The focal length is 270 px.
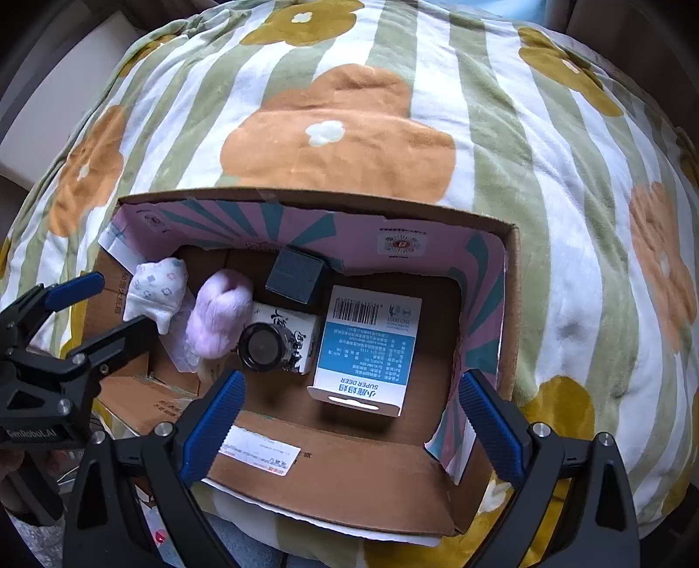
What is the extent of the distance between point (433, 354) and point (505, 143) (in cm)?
23.0

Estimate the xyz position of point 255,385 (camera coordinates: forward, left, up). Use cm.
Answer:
(21.9, 8.1, -8.0)

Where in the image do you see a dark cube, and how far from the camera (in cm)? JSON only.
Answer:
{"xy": [295, 275], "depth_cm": 19.5}

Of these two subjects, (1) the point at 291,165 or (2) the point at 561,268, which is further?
(1) the point at 291,165

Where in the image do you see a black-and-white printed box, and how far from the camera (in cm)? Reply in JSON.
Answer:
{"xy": [297, 338], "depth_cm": 19.8}

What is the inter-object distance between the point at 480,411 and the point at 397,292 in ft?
0.421

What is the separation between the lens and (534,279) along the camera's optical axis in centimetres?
18.3

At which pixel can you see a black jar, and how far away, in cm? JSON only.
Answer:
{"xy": [261, 347], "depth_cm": 18.9}

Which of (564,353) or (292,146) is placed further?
(292,146)

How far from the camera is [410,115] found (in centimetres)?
22.8

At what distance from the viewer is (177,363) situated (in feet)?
0.690

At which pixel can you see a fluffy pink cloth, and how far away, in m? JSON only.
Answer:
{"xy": [218, 319], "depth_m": 0.183}

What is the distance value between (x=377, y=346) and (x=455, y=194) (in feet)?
0.487

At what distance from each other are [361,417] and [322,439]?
0.037 m

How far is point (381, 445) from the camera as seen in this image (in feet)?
0.599

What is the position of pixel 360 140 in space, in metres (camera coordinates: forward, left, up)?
(0.231, -0.014, 0.153)

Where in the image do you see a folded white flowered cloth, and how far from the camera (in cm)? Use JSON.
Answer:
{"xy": [155, 284], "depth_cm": 18.6}

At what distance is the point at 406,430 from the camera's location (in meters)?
0.187

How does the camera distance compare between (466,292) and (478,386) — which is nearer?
(478,386)

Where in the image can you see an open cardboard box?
(332, 476)

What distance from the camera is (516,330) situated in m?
0.105

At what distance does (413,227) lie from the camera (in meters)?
0.146

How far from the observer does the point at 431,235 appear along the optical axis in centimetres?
14.9
